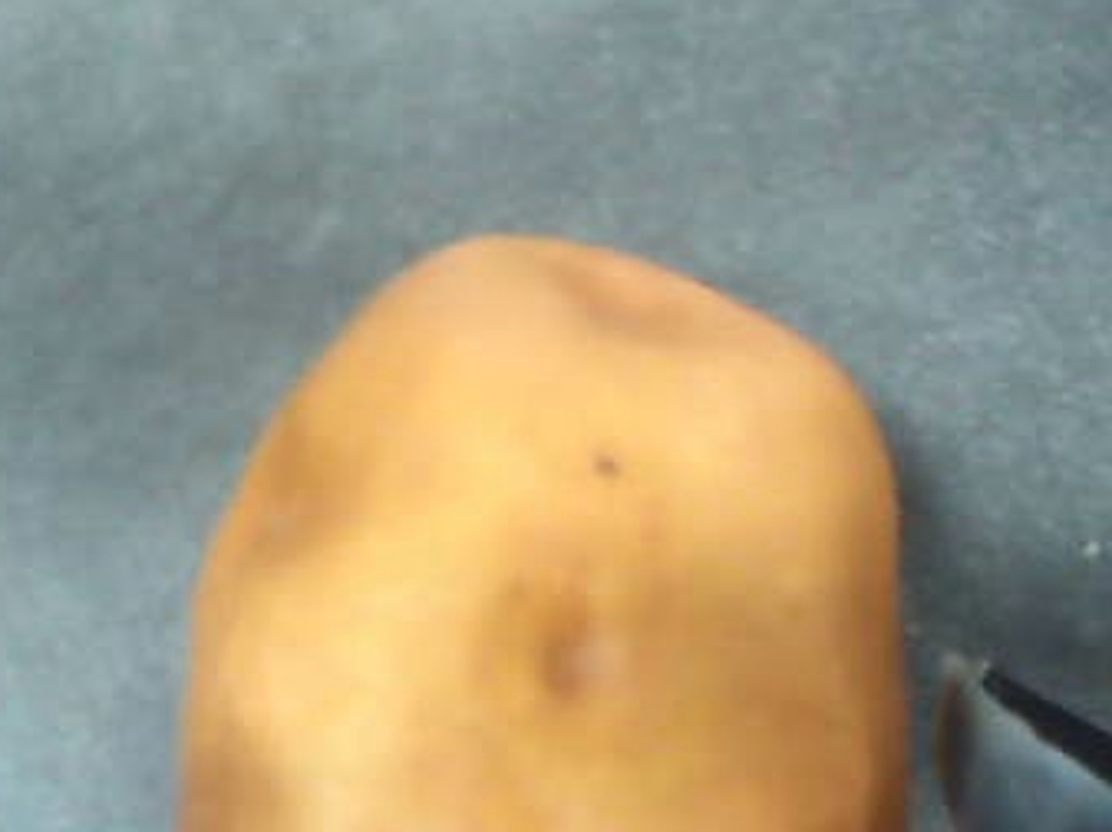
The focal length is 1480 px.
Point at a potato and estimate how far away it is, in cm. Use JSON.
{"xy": [546, 711], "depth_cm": 10.2}
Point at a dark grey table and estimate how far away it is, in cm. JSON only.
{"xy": [202, 14], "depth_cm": 17.7}
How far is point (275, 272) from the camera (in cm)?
16.9
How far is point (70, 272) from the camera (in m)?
0.171
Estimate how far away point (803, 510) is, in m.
0.107
